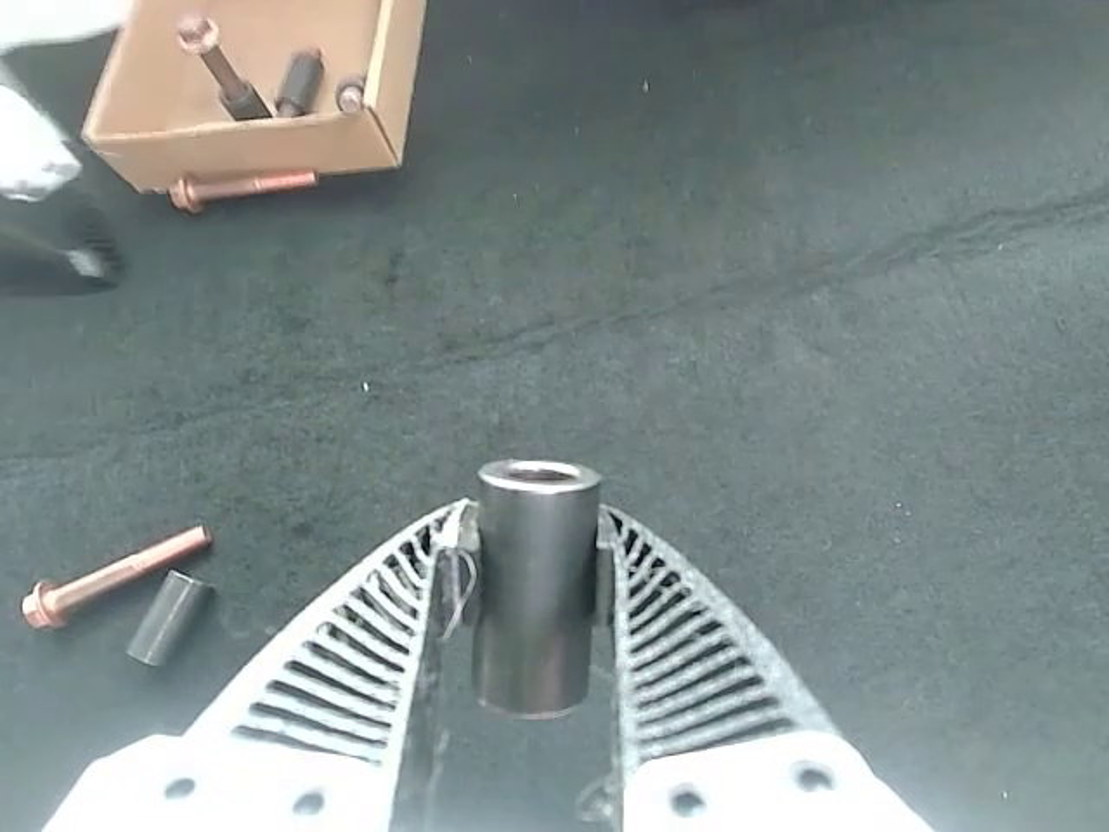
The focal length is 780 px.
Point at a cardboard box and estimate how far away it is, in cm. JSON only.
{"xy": [390, 104], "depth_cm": 38.2}
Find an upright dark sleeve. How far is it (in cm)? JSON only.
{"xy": [539, 581], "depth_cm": 12.3}
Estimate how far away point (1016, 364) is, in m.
0.30
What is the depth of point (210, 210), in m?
0.41
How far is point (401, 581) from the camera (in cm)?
11.3
